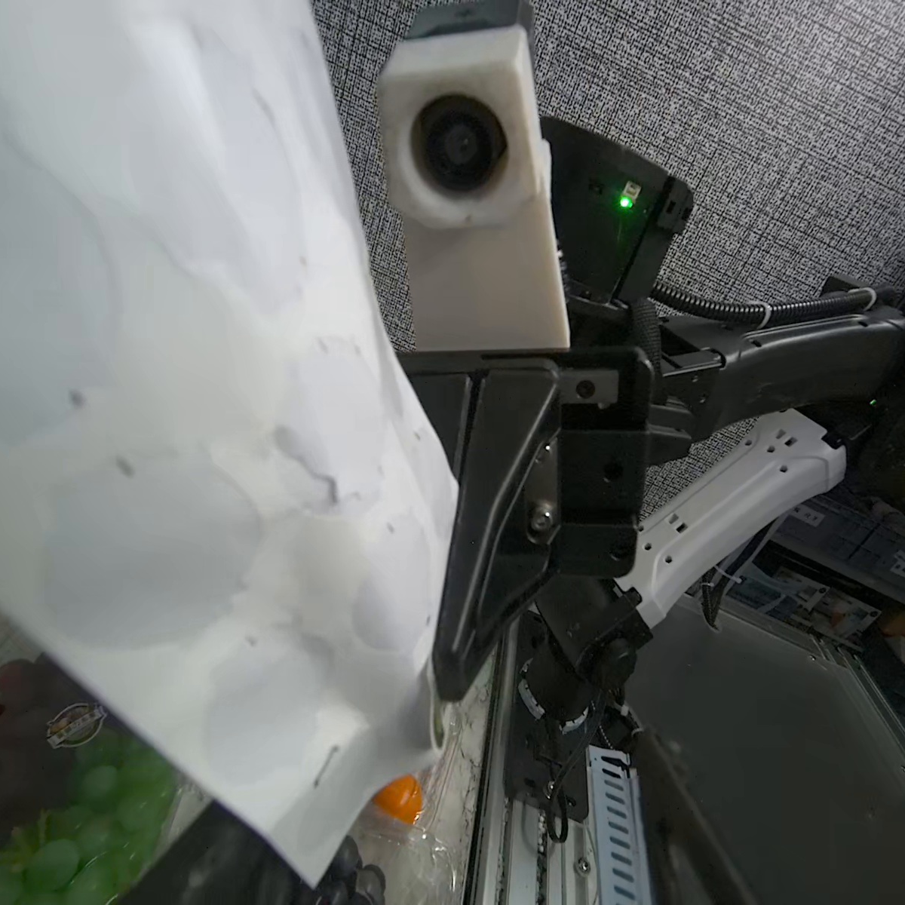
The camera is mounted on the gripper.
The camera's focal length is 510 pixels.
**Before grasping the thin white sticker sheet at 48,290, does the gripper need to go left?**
yes

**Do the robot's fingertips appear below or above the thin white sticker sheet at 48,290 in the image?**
below

